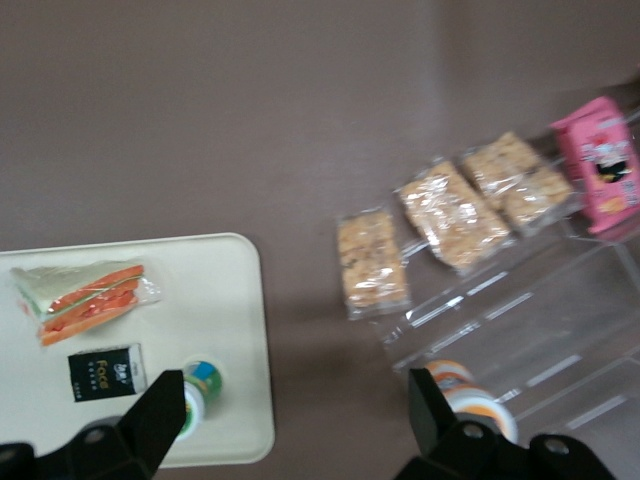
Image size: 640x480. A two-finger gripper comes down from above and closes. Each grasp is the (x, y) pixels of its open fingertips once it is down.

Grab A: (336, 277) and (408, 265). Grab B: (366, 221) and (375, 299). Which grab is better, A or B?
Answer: A

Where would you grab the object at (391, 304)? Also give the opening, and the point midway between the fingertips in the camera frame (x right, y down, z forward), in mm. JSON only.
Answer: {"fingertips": [[331, 266], [410, 254]], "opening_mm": 85, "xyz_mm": [50, 21, 414]}

